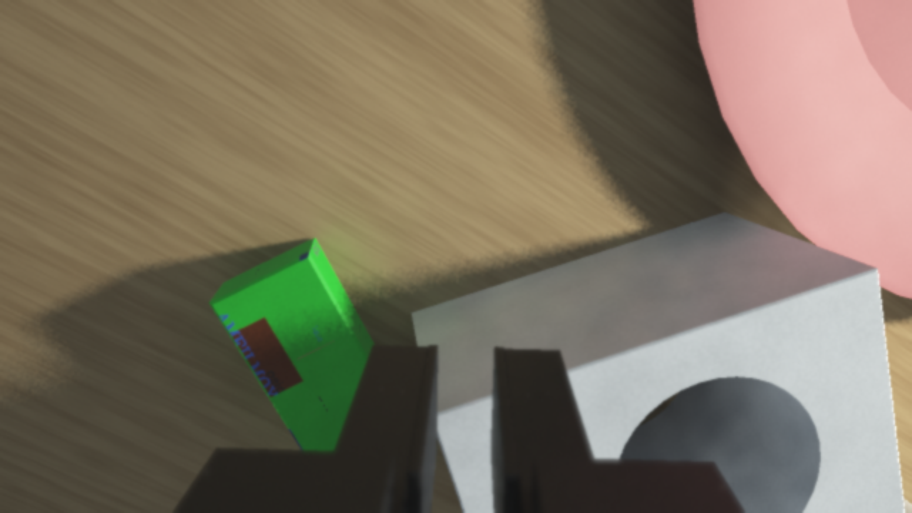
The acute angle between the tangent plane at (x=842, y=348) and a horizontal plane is 0°.
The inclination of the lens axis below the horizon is 74°.
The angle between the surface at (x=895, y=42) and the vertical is 90°.
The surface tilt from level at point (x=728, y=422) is 90°.
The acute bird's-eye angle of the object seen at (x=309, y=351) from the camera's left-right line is 65°.
